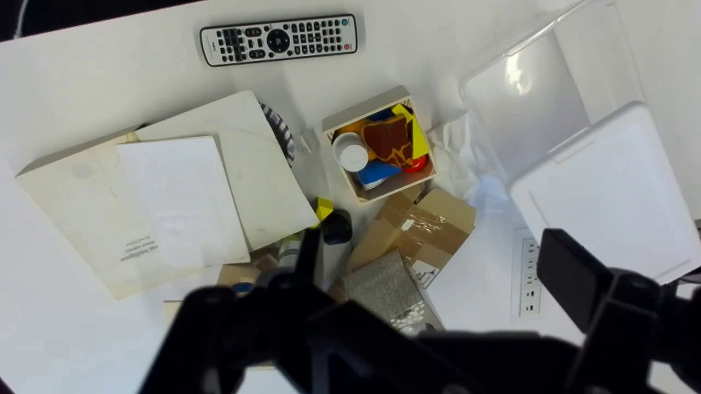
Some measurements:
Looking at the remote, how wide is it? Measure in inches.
~1.9 inches

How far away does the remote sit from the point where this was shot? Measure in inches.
~21.2 inches

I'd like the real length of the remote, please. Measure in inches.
~8.0 inches

